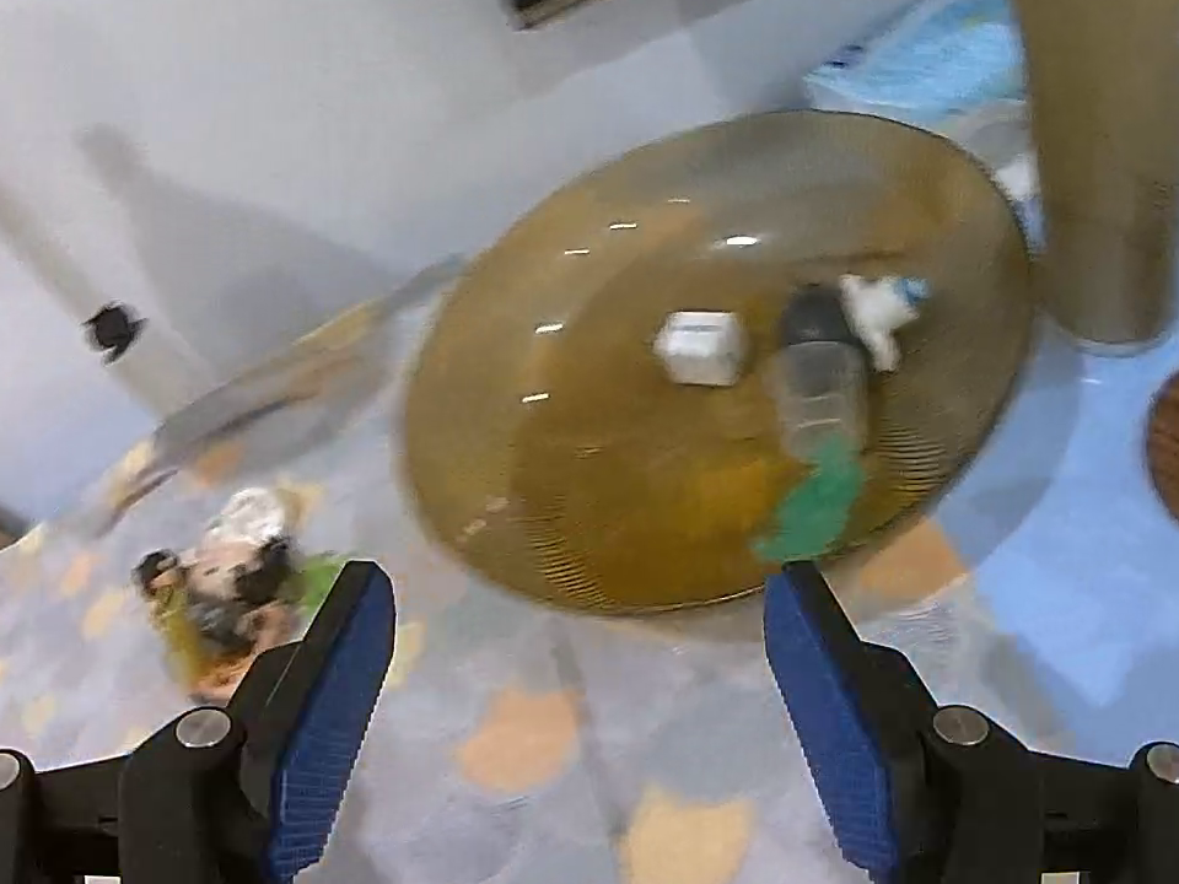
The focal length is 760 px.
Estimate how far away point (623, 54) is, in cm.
46.7
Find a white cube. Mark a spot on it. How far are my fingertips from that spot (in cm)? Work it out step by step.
Where the fingertips would meet: at (579, 590), depth ~ 12.9 cm
White cube: at (698, 349), depth ~ 34.6 cm
Forward = object depth - fingertip depth = 34.6 - 12.9 = 21.7 cm
Right of the fingertips ~ 5.6 cm
Down from the fingertips ~ -5.1 cm
Total distance = sqrt(forward**2 + right**2 + down**2) = sqrt(21.7**2 + 5.6**2 + (-5.1)**2) = 23.0 cm
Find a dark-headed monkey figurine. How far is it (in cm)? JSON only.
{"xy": [248, 569], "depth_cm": 37.1}
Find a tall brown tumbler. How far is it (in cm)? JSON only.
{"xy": [1107, 128], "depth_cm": 19.8}
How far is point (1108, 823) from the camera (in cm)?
5.5
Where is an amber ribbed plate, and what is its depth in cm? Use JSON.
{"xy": [566, 398], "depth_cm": 38.0}
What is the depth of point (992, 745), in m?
0.065
